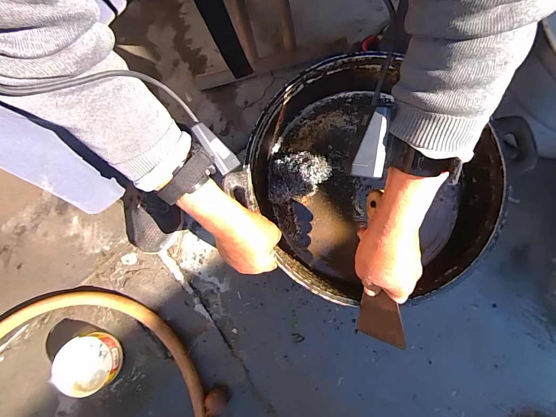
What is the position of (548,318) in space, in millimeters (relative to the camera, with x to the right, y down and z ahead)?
(533, 217, 592)

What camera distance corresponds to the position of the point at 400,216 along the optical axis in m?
0.309

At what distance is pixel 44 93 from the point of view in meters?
0.244

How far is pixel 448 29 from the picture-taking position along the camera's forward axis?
21.8 centimetres

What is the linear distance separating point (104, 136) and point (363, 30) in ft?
2.160

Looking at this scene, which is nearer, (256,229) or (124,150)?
(124,150)

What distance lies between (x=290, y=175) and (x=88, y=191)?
0.294 metres

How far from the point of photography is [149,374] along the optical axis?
604mm

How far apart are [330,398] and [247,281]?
27.3 cm

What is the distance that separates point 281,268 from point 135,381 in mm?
417

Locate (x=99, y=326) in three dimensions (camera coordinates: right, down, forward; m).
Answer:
(-0.373, 0.246, 0.627)

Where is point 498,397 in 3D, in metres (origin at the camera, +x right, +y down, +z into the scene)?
(0.424, 0.364, 0.576)

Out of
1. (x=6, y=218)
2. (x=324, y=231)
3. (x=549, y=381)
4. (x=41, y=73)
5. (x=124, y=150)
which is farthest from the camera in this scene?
(x=6, y=218)

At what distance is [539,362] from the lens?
0.579m

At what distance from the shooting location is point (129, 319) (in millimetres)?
621

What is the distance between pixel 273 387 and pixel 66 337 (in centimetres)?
43.4

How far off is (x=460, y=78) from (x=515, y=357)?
61.2 centimetres

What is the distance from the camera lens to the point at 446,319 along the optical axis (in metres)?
0.605

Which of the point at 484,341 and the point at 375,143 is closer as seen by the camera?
the point at 375,143

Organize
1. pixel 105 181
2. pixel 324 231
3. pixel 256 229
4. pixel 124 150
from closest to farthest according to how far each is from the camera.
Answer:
pixel 124 150 → pixel 256 229 → pixel 105 181 → pixel 324 231

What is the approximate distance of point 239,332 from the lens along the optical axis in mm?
608

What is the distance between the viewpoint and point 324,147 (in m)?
0.534

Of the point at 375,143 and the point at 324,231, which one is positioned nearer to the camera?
the point at 375,143
